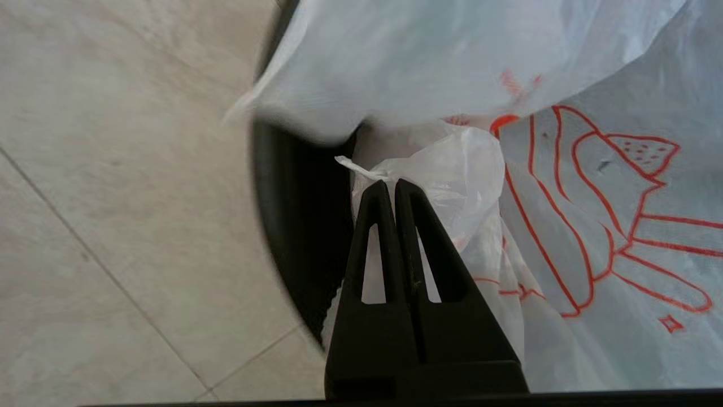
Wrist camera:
Camera distance of pixel column 149, row 355 in centimeters? Roughly is fine.
Answer:
Close to 39 centimetres.
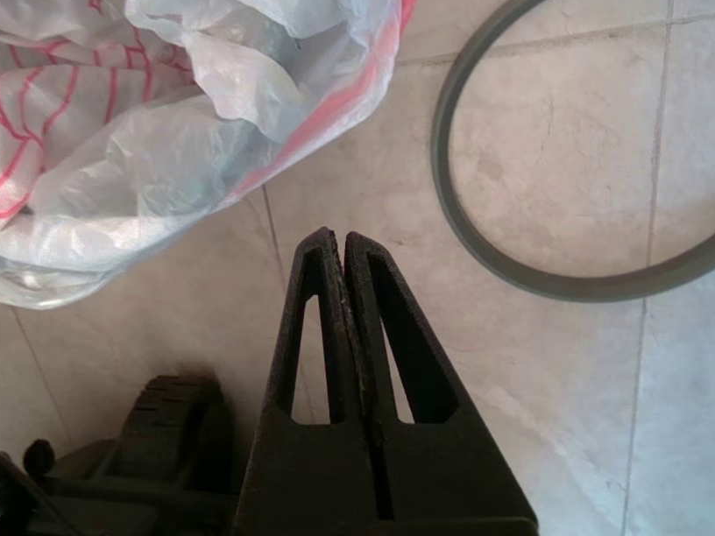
Camera distance of pixel column 630, row 518 in centimeters? Roughly is fine.
Answer:
Close to 58 centimetres.
